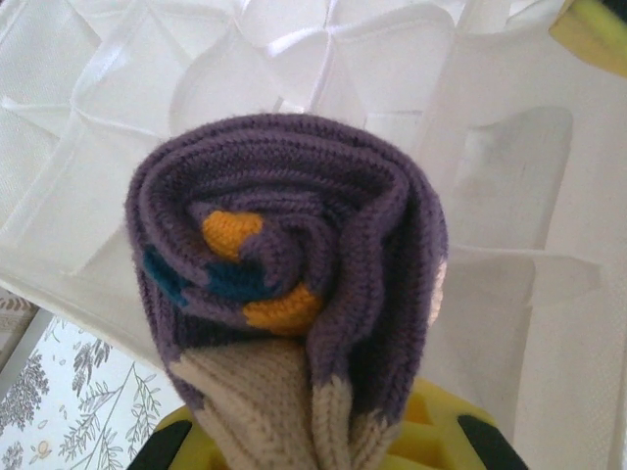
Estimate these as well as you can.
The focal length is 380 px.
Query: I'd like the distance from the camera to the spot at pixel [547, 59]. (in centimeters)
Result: about 21.1 centimeters
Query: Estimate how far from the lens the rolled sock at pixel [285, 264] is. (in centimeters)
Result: about 6.3 centimeters
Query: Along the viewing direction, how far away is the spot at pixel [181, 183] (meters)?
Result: about 0.067 meters
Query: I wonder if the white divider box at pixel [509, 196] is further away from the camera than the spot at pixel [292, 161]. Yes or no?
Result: yes
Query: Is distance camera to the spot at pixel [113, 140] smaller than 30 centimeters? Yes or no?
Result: yes
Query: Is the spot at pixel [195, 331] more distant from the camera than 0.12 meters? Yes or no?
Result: no
